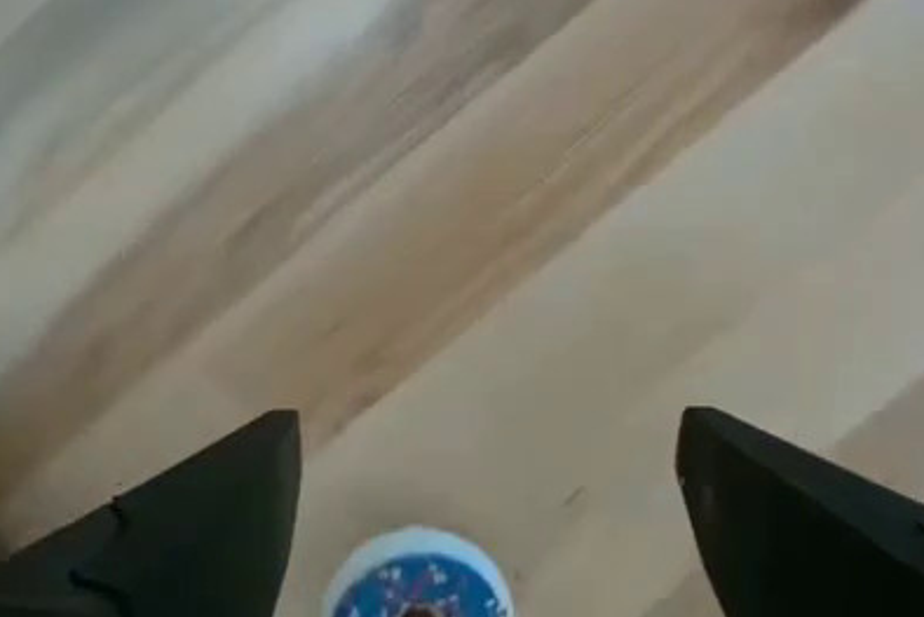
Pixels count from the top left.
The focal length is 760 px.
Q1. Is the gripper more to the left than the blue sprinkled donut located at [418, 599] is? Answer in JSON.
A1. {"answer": false}

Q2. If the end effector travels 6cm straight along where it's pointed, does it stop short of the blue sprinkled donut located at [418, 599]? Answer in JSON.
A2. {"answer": true}

